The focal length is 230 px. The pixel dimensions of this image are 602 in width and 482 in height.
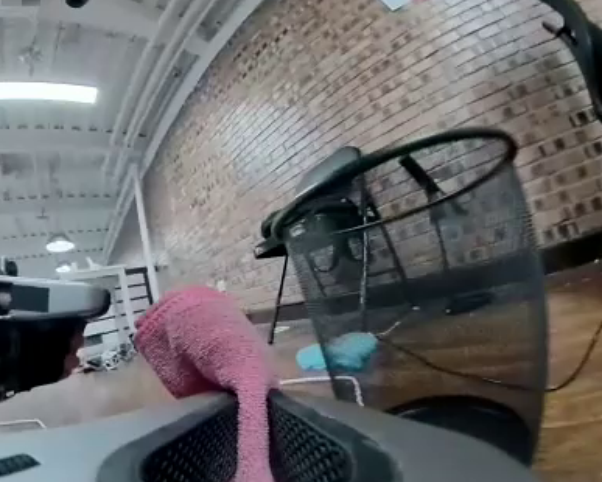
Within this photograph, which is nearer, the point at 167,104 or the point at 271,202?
the point at 271,202

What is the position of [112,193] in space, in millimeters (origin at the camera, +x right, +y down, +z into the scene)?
(-3629, -1065, 3724)

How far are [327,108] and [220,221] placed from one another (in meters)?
1.180

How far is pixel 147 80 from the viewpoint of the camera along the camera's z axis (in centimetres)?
198.4

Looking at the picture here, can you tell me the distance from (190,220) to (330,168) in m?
1.618

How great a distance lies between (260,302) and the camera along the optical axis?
1616 millimetres

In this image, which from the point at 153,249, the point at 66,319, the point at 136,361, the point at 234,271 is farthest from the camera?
the point at 153,249

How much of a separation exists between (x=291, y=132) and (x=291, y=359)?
1.272 m

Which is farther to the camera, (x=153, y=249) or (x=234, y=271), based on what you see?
(x=153, y=249)

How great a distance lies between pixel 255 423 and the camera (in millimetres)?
85

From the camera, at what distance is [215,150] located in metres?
1.883

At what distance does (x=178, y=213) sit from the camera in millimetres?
2350

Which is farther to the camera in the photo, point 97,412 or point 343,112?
point 343,112

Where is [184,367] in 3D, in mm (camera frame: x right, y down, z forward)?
(-55, 61, 93)

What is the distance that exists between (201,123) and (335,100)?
138.9 centimetres

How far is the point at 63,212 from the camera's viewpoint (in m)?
3.035

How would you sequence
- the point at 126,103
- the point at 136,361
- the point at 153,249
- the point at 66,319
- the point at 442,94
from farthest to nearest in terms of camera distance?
the point at 153,249 → the point at 126,103 → the point at 136,361 → the point at 442,94 → the point at 66,319

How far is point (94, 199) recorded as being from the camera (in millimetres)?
3513

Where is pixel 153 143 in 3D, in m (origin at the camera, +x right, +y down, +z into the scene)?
(-1.943, -1.400, 2.738)

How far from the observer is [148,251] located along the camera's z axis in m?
2.676

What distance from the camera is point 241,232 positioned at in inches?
67.72

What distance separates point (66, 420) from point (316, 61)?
194.0cm

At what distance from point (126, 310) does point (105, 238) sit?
4296 mm
